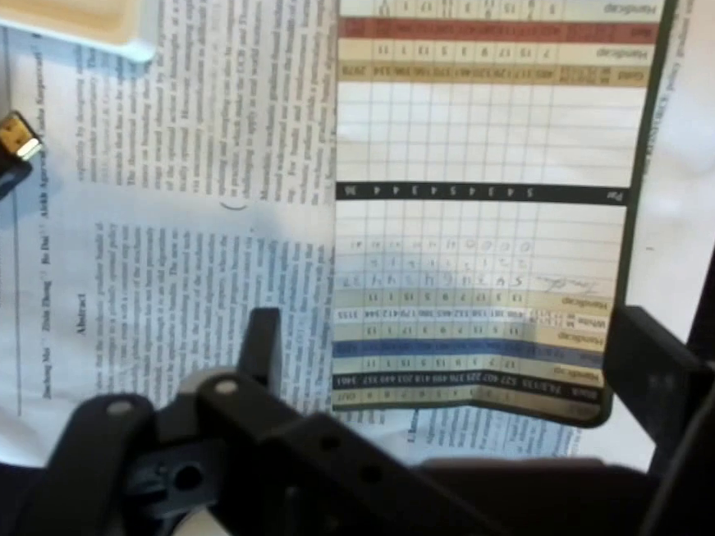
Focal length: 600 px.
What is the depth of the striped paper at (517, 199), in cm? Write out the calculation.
True span ≈ 10.6 cm
Edge pixels: (336, 196), (637, 202)
Apparent span = √((637 − 336)² + (202 − 196)²) = 301 px
Distance = focal length × true span ÷ apparent span = 600 × 10.6 ÷ 301 = 21.1 cm
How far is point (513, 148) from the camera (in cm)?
20.4
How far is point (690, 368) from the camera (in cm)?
12.6
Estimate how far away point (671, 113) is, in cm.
20.2
